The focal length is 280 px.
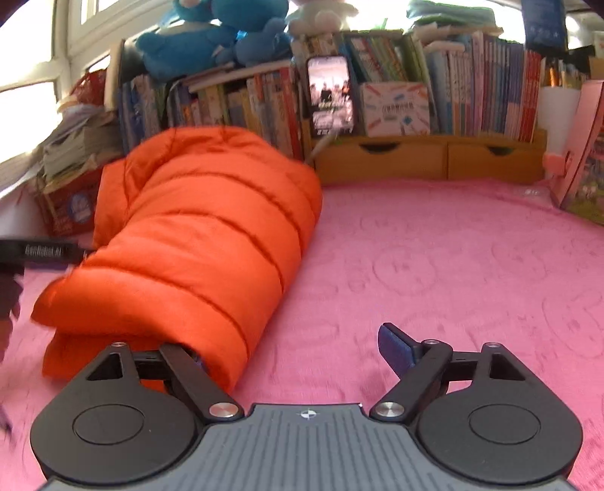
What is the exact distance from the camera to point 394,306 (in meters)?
0.181

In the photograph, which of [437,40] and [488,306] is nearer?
[488,306]

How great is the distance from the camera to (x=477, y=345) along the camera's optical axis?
13.7 centimetres

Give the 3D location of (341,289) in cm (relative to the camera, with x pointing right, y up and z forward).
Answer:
(2.5, -2.0, 20.5)

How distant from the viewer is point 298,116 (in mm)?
426

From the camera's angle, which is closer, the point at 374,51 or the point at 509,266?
the point at 509,266

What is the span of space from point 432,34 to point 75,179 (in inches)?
30.23

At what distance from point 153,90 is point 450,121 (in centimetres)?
53.7

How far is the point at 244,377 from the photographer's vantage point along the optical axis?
0.473 feet

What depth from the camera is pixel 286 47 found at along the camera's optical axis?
409 millimetres

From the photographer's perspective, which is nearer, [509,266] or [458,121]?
[509,266]

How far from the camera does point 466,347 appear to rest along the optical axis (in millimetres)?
138

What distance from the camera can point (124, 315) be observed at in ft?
0.319

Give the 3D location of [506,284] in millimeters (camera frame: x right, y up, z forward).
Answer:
(153, -17, 178)

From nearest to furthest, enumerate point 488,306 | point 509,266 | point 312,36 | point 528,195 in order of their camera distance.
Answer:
1. point 488,306
2. point 509,266
3. point 528,195
4. point 312,36

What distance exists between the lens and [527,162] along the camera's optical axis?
39.0cm

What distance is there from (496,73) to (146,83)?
654 mm

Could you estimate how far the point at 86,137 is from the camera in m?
0.364

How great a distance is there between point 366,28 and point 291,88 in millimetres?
199

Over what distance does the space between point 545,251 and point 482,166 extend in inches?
10.74

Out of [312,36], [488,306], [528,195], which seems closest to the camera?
[488,306]

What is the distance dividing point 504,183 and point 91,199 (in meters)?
0.792

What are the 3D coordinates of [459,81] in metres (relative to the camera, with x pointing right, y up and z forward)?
(0.268, 0.316, 0.369)
